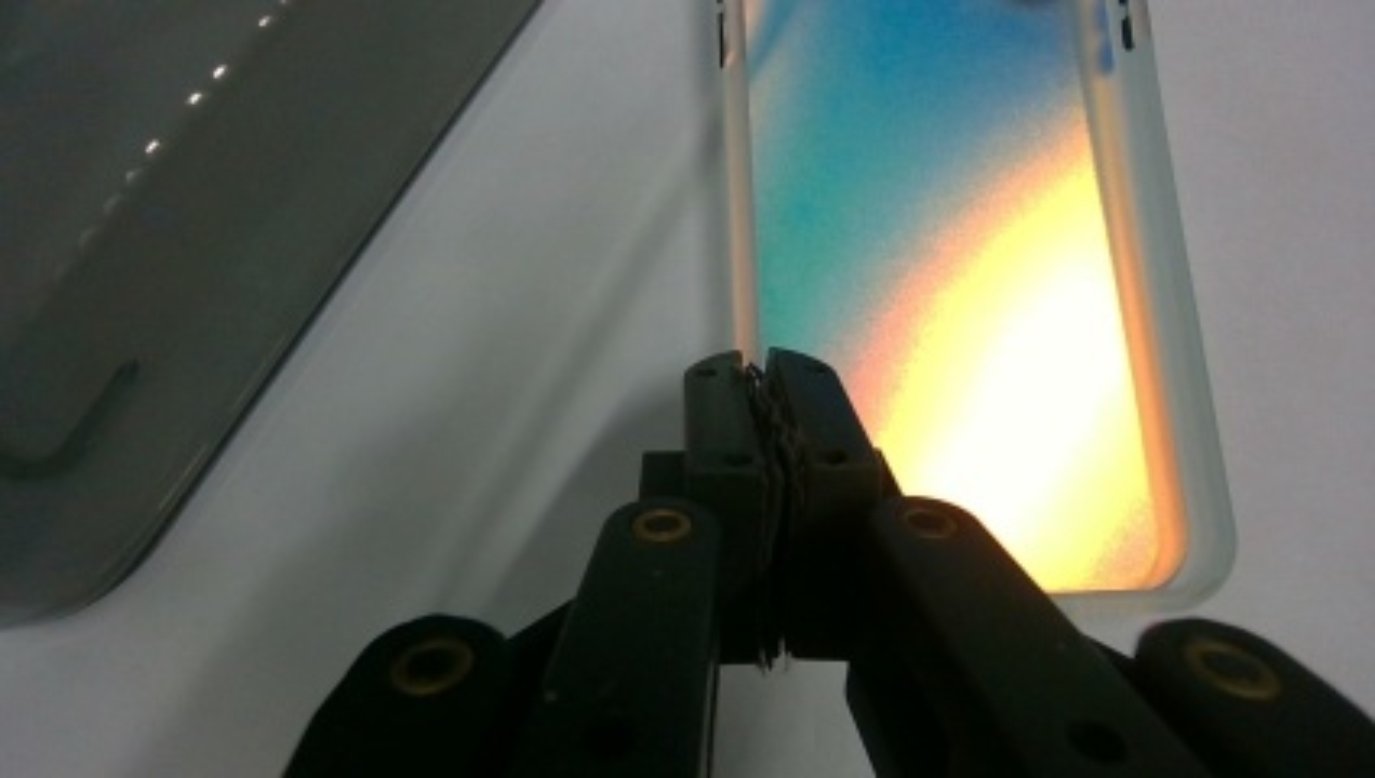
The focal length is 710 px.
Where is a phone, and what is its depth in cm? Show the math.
Pixel: (958, 209)
Edge pixels: (746, 336), (1184, 263)
Size in pixels = √((1184 - 746)² + (336 - 263)²) = 444 px
True size ≈ 8.2 cm
Depth = focal length · true size / size in pixels = 710 · 8.2 / 444 = 13.1 cm
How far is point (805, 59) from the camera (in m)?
0.131
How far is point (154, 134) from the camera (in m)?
0.121
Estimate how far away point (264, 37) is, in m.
0.126
